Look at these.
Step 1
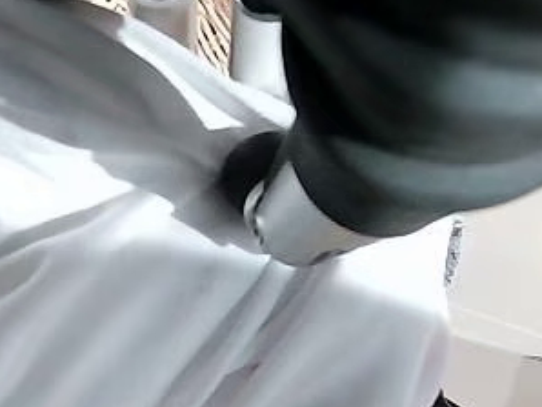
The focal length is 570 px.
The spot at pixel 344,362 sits 13cm from the camera.
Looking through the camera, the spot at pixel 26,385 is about 11cm away.
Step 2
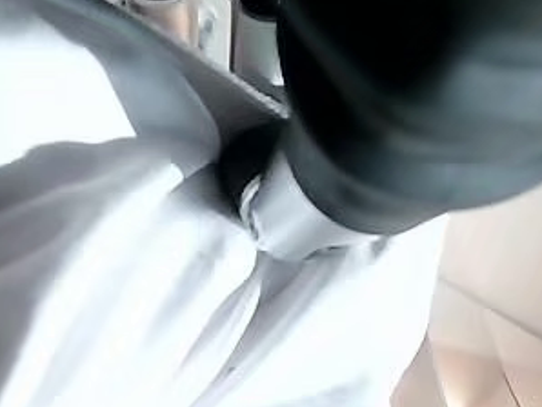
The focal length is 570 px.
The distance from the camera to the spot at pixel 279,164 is 11cm.
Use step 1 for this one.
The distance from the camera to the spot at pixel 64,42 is 12cm.
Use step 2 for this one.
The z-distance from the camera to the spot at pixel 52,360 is 10cm.
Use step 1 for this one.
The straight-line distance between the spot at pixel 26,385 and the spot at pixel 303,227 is 7cm.
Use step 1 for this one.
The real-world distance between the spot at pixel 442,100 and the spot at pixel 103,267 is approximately 7cm.
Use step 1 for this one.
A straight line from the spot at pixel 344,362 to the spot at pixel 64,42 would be 9cm long.
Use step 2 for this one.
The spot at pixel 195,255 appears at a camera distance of 11cm.
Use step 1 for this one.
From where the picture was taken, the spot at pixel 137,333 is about 11cm away.
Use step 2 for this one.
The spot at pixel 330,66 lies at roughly 8cm from the camera.
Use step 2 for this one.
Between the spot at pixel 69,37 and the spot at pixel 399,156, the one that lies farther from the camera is the spot at pixel 69,37.
